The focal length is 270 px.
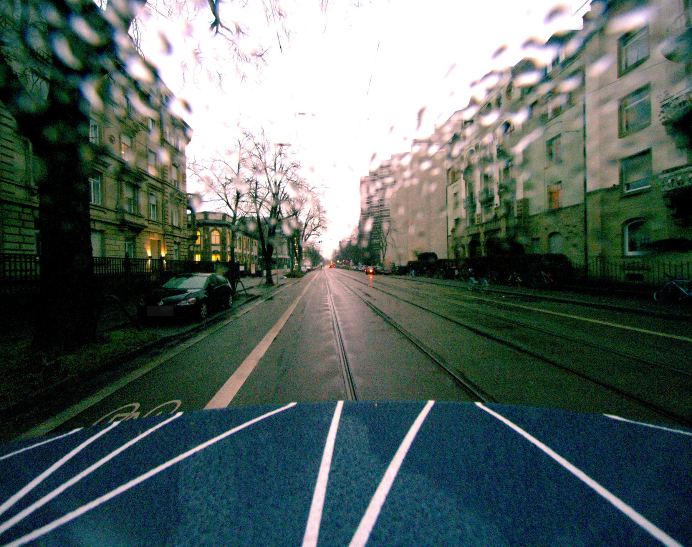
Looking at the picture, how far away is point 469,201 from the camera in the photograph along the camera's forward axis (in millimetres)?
31314

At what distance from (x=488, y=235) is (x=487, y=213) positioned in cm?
435

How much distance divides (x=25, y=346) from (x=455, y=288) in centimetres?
1845

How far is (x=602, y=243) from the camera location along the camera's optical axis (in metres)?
16.8

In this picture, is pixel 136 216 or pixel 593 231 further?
pixel 136 216

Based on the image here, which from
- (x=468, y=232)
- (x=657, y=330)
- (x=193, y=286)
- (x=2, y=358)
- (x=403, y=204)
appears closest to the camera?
(x=2, y=358)

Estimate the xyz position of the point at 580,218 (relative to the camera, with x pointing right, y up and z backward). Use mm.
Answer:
(15851, 3714, -18371)

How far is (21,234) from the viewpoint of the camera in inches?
492

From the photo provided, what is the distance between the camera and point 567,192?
19195 millimetres

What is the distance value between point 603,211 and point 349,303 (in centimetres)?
1726

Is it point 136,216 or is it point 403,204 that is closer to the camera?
point 136,216

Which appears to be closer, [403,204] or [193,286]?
[193,286]

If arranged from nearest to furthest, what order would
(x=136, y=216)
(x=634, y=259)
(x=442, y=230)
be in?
(x=634, y=259) < (x=136, y=216) < (x=442, y=230)

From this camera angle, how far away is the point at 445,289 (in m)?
17.1

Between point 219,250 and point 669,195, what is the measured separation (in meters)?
43.0

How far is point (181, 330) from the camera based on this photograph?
24.9 feet

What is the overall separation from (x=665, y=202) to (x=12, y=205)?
30.7 m

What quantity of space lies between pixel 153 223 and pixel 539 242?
32325 millimetres

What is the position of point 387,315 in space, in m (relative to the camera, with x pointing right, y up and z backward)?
(1.33, -1.34, -8.72)

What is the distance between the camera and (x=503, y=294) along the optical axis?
44.6 feet

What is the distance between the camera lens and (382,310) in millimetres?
9840

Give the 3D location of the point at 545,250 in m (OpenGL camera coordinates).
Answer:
(15.65, 1.83, -21.35)

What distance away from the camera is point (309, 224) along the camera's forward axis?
159 feet
